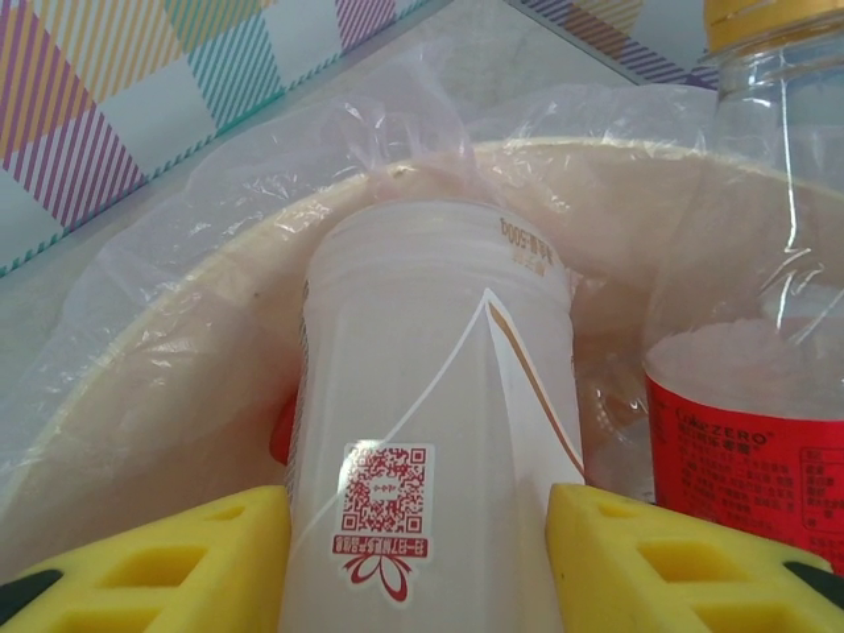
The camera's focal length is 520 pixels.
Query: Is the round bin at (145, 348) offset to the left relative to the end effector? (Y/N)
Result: Y.
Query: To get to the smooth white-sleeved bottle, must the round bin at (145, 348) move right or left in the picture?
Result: right
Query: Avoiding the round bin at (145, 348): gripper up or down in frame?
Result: down
